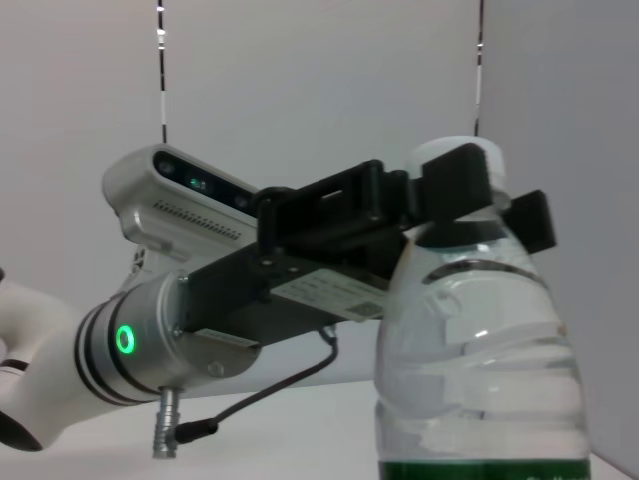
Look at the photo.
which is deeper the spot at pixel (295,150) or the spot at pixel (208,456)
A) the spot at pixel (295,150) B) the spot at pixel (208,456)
A) the spot at pixel (295,150)
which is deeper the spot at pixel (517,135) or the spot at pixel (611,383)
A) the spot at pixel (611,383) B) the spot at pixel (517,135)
B) the spot at pixel (517,135)
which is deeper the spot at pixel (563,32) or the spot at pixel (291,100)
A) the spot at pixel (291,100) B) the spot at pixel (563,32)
A) the spot at pixel (291,100)
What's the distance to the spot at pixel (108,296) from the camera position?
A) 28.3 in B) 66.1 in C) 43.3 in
A) 28.3 in
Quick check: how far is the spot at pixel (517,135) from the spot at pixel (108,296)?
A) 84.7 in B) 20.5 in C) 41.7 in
B) 20.5 in
